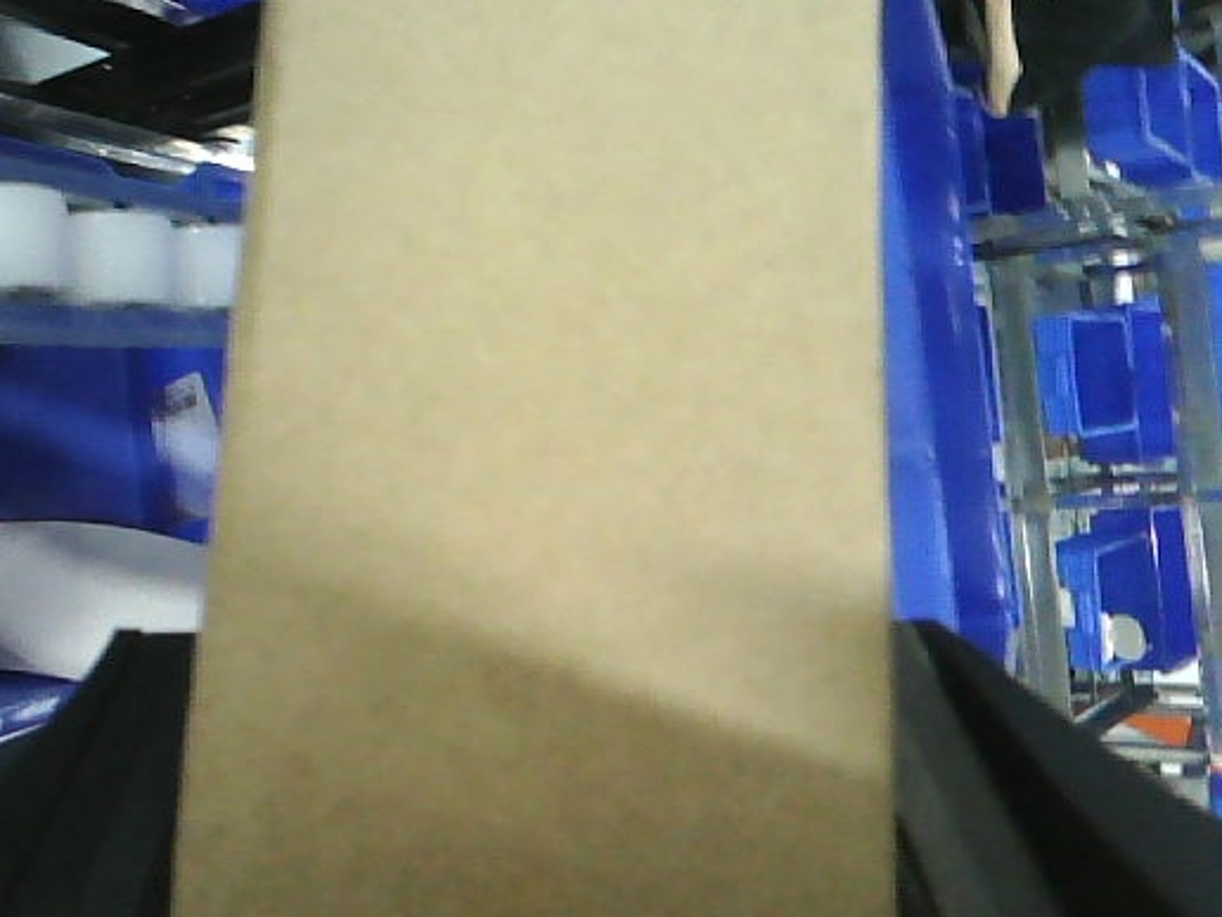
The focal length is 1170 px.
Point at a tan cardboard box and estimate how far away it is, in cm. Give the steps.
Position in the image: (550, 330)
Edges: (228, 424), (884, 424)
Apparent size = 884 - 228 = 656 px
True size: about 5.1 cm
Depth = focal length * true size / apparent size = 1170 * 5.1 / 656 = 9.1 cm
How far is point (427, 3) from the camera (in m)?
0.097
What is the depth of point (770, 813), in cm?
8.5
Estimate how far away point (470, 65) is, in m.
0.096
